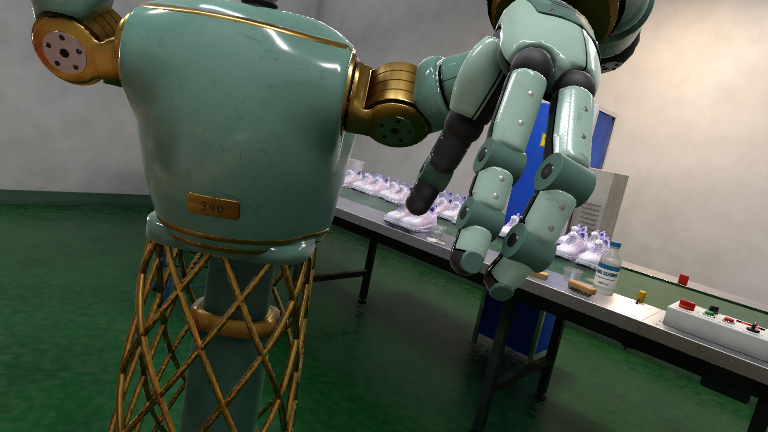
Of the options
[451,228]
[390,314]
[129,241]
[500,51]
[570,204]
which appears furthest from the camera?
[129,241]

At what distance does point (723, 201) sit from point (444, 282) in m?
2.117

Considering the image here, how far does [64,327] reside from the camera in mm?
2359

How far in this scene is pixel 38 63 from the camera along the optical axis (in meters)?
4.027

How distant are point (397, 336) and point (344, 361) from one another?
0.529m

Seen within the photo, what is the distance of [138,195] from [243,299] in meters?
4.757

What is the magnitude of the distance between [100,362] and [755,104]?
3807 millimetres

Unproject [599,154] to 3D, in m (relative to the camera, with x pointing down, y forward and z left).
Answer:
(-0.350, 2.871, -1.226)

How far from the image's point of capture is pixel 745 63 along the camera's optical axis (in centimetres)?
310.3

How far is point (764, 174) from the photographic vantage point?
3.036m

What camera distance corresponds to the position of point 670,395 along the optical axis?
2960mm

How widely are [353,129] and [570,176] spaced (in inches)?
17.96

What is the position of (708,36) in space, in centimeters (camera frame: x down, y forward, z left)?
(-115.0, 323.4, -207.9)

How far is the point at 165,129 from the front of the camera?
54.1cm

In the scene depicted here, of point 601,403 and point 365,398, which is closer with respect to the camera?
point 365,398

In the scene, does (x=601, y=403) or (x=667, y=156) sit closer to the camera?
(x=601, y=403)

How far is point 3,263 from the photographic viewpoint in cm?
293.8

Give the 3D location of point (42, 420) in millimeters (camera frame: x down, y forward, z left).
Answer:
(697, 1721, 1164)

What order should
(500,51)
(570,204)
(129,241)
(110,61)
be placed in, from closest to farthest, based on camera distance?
(570,204)
(500,51)
(110,61)
(129,241)

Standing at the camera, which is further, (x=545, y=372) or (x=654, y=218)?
(x=654, y=218)

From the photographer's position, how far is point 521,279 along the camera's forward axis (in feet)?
0.537

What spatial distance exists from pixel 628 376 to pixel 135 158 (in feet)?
14.608

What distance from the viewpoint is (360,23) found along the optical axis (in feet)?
17.568
